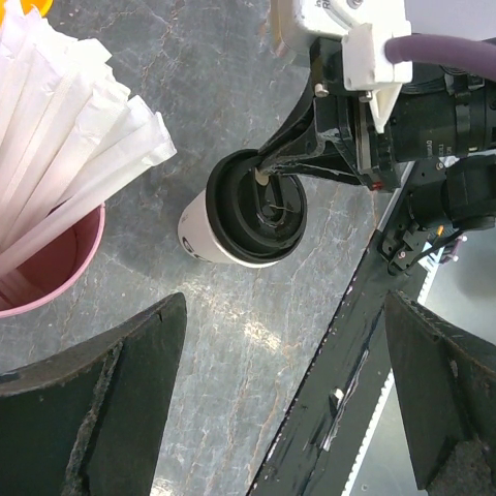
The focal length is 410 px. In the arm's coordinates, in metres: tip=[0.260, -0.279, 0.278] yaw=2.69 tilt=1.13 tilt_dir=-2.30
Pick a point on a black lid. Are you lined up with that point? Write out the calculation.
Black lid: at (256, 219)
Spot straight below the gripper: (142, 311)
Gap right in the image ≈ 0.052 m
Gap up in the image ≈ 0.065 m
Image right, in the arm's axes = (cos(yaw), sin(yaw)) = (cos(2.69), sin(2.69)) = (-0.900, 0.436)
Image up, in the arm's axes = (-sin(yaw), cos(yaw)) = (-0.436, -0.900)
Move = gap right × image right + gap up × image up = 0.052 × (-0.900, 0.436) + 0.065 × (-0.436, -0.900) = (-0.075, -0.036) m
Target = tip + move = (0.260, -0.279) + (-0.075, -0.036) = (0.185, -0.315) m
Length of the move = √((-0.075)² + (-0.036)²) = 0.083 m
Lined up (within 0.02 m)? 0.083 ≥ 0.02, so no
